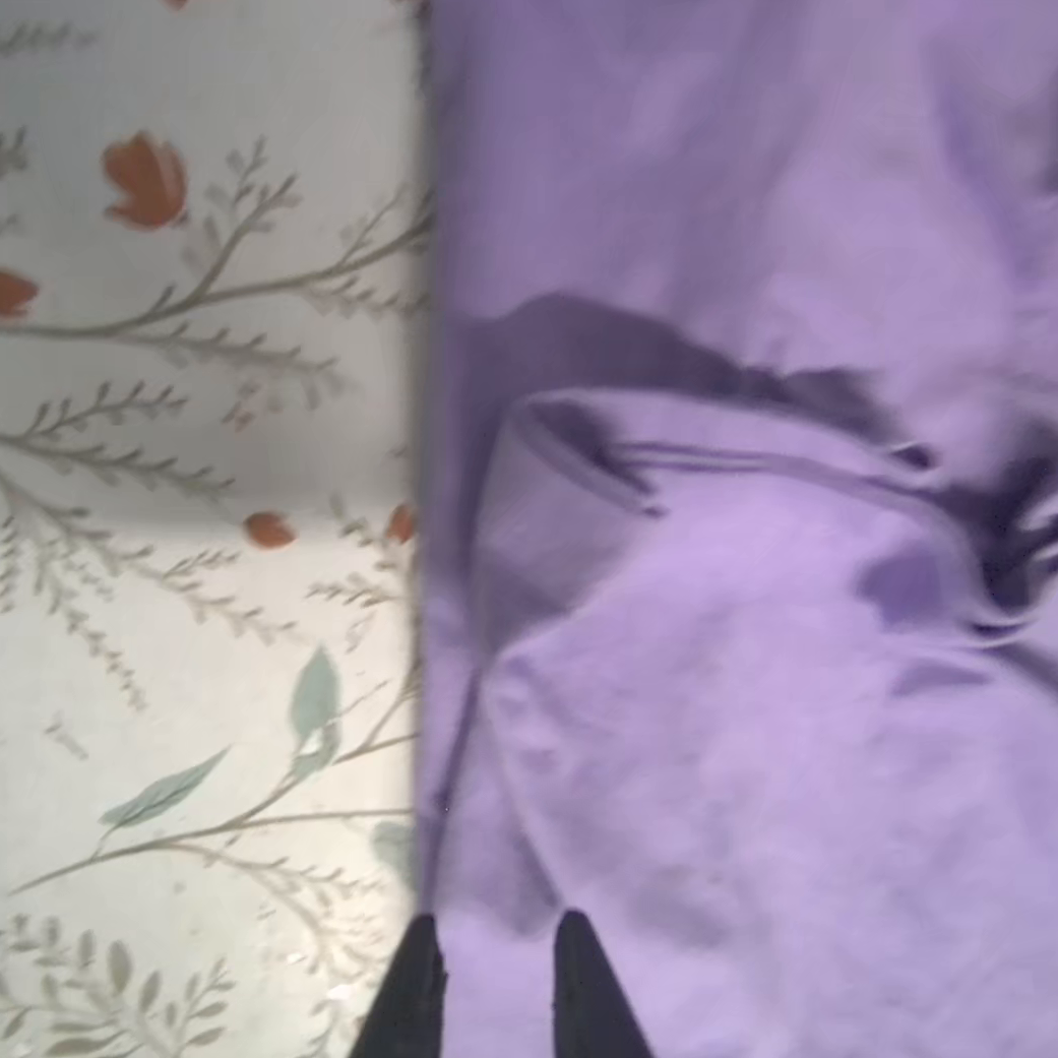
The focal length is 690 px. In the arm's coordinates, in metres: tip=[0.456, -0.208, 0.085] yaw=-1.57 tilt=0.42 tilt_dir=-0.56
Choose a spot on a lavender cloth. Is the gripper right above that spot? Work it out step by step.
Lavender cloth: at (864, 218)
Spot straight below the gripper: (425, 774)
Offset right in the image ~ 0.084 m
Offset up in the image ~ 0.109 m
Image right, in the arm's axes = (cos(yaw), sin(yaw)) = (cos(-1.57), sin(-1.57)) = (0.001, -1.000)
Image up, in the arm's axes = (-sin(yaw), cos(yaw)) = (1.000, 0.001)
Move = offset right * image right + offset up * image up = 0.084 * (0.001, -1.000) + 0.109 * (1.000, 0.001) = (0.109, -0.084) m
Target = tip + move = (0.456, -0.208) + (0.109, -0.084) = (0.565, -0.292) m
Distance to move = sqrt(0.109**2 + (-0.084)**2) = 0.138 m
Lined up (within 0.02 m)? 0.138 >= 0.02, so no
